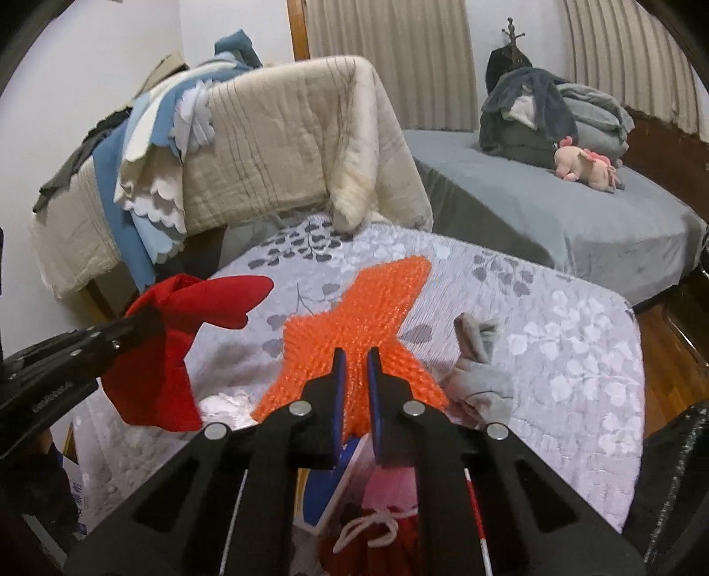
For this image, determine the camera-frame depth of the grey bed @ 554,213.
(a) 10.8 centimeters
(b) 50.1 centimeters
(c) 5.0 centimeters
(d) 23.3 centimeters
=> (b) 50.1 centimeters
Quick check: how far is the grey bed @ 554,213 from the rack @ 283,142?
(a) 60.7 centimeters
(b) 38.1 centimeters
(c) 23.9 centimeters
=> (a) 60.7 centimeters
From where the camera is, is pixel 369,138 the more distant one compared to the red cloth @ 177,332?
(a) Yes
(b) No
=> (a) Yes
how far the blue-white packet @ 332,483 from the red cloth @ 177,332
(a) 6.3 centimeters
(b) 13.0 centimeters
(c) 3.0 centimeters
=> (b) 13.0 centimeters
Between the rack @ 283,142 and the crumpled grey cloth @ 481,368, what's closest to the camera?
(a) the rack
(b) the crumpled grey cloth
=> (b) the crumpled grey cloth
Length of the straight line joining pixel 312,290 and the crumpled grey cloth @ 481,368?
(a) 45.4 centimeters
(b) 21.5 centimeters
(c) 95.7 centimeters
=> (b) 21.5 centimeters
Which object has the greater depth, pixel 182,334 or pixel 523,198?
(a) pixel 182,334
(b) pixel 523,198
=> (b) pixel 523,198
